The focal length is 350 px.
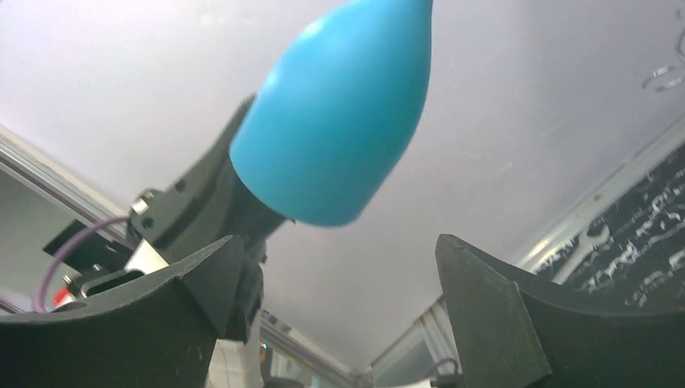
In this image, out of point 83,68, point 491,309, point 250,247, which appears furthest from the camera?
point 83,68

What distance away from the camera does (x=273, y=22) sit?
0.563 metres

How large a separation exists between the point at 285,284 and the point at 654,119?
0.813m

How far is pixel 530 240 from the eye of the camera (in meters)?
0.744

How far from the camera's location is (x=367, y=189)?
0.179 metres

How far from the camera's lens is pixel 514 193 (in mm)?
714

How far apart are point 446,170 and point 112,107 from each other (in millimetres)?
602

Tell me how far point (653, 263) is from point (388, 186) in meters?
0.423

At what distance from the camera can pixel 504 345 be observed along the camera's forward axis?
8.7 cm

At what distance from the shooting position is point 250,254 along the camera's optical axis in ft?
0.831

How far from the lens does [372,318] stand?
783mm

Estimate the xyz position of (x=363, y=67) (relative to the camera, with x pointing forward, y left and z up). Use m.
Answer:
(0.149, -0.008, 0.055)

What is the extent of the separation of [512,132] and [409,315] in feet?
1.461

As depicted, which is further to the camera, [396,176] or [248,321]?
[396,176]

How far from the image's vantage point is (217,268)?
12.1 cm

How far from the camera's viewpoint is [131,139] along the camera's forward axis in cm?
59.9

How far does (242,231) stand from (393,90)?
140 mm

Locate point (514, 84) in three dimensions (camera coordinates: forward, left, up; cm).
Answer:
(63.8, -31.4, 20.7)

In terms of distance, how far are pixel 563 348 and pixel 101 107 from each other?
2.303ft

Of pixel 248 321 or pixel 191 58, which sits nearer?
pixel 248 321

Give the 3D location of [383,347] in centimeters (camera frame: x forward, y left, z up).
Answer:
(81.3, -9.4, -35.0)

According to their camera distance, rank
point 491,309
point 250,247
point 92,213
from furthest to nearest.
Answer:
point 92,213, point 250,247, point 491,309
